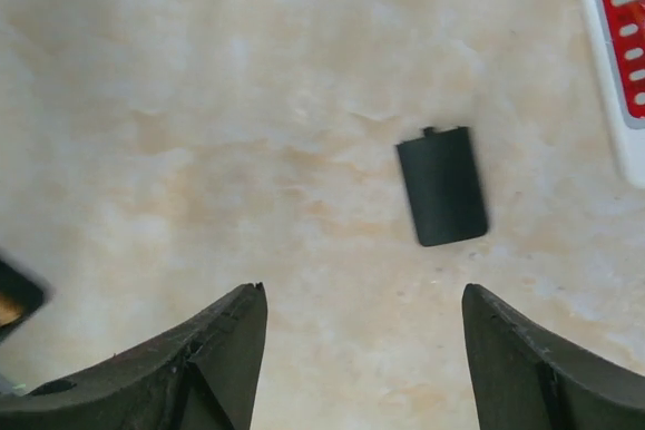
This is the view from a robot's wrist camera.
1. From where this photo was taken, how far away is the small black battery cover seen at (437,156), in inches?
9.7 in
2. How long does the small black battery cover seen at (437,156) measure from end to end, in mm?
59 mm
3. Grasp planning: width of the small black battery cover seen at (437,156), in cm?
3.7 cm
